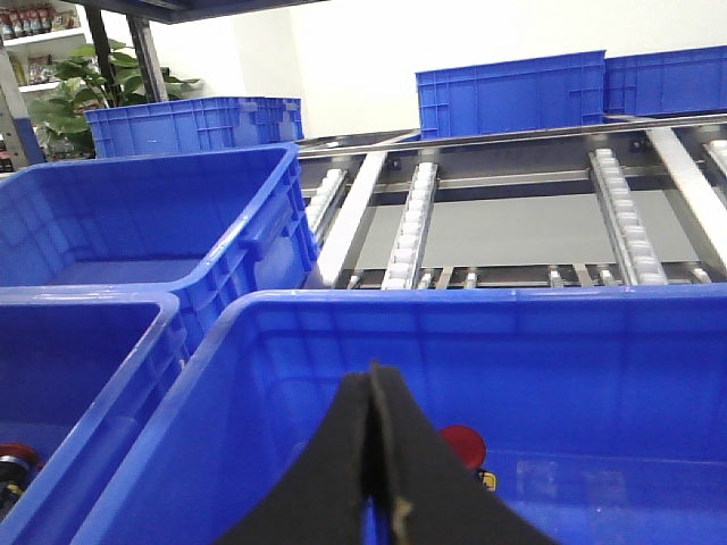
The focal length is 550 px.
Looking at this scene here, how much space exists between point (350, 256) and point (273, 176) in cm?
18.5

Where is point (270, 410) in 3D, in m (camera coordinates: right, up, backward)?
(-0.079, -0.121, -0.451)

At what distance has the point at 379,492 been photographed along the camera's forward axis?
9.6 centimetres

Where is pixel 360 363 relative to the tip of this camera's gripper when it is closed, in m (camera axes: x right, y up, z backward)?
(-0.006, -0.048, -0.316)

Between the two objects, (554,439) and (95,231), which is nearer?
(554,439)

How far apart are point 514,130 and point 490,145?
0.336 m

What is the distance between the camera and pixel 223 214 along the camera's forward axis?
76.9 cm

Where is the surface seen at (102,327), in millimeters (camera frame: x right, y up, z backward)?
(-217, -55, -459)

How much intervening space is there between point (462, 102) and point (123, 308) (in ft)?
3.249

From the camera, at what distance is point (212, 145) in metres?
1.485

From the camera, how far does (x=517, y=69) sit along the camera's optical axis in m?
1.214

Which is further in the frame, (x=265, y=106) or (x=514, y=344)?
(x=265, y=106)

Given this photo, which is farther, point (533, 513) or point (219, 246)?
point (219, 246)

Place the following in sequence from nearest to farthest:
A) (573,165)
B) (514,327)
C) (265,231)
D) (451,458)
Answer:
(451,458) → (514,327) → (265,231) → (573,165)

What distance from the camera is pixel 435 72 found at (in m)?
1.244

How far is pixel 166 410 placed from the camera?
337 millimetres

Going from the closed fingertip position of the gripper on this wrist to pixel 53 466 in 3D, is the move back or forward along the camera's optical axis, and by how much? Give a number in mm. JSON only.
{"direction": "forward", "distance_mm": 200}

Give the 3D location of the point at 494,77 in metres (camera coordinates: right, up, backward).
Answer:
(0.278, 0.402, -1.227)

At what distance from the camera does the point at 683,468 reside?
41.8 cm

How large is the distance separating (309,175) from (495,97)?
0.488m

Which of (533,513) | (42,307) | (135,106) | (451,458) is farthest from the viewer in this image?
(135,106)

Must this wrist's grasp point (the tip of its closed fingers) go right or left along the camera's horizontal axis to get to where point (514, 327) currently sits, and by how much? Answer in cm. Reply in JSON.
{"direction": "right", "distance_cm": 10.0}

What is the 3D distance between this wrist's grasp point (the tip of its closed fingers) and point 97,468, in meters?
0.282

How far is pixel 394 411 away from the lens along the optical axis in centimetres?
9.4

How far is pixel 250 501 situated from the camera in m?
0.418

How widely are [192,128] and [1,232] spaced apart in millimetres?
794

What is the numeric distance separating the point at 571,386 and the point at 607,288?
0.270ft
